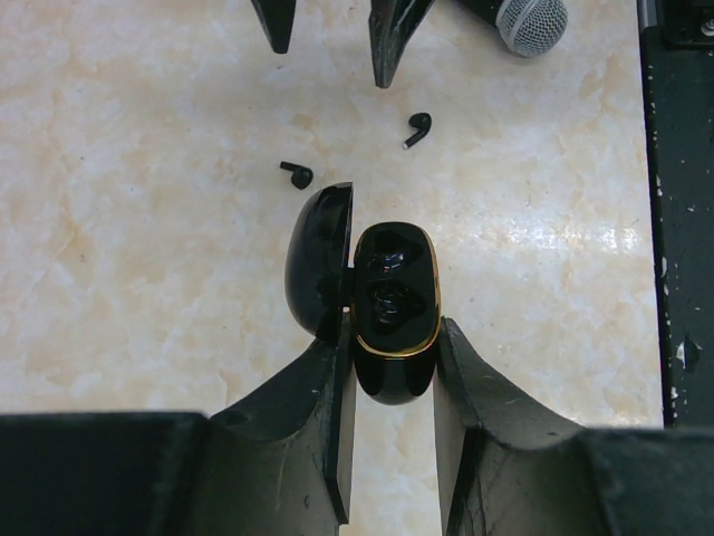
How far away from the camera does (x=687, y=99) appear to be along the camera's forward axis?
0.366 m

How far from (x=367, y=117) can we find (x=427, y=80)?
0.060 meters

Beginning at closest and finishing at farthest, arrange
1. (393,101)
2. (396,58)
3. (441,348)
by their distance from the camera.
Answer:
(441,348) → (396,58) → (393,101)

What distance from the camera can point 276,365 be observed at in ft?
1.162

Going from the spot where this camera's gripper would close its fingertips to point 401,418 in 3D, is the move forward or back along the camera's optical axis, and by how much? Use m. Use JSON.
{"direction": "forward", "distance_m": 0.186}

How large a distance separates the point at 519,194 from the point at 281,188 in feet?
0.612

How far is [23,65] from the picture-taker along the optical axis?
447 millimetres

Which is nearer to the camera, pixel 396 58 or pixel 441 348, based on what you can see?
pixel 441 348

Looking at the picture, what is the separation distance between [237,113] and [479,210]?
0.709 ft

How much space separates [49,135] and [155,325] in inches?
7.75

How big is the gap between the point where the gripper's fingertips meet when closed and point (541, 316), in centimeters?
22.8

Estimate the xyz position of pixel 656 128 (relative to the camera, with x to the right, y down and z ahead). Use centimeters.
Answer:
(23.8, -11.1, 36.4)

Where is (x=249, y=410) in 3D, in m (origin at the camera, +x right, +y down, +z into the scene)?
(-0.017, 0.023, 0.079)

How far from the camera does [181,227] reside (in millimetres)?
390

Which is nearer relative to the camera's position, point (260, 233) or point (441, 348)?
point (441, 348)

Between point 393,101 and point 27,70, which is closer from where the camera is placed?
point 393,101

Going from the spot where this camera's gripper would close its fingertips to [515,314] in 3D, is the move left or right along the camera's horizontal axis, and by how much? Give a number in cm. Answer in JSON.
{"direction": "right", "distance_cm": 10.4}

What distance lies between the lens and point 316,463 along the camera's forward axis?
0.075 meters

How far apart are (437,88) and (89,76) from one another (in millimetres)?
303

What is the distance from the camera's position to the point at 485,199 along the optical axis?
0.367 meters

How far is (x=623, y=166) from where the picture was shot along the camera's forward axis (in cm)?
36.1

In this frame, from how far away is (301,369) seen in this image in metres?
0.100

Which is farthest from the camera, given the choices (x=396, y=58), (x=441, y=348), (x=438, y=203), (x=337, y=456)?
(x=438, y=203)

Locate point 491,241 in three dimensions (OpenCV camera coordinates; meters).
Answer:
(0.102, -0.020, 0.359)

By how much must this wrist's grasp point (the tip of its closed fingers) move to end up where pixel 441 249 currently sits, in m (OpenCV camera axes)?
(0.052, -0.033, 0.213)

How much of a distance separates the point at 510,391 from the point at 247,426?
46mm

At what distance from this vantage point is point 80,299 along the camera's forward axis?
15.13 inches
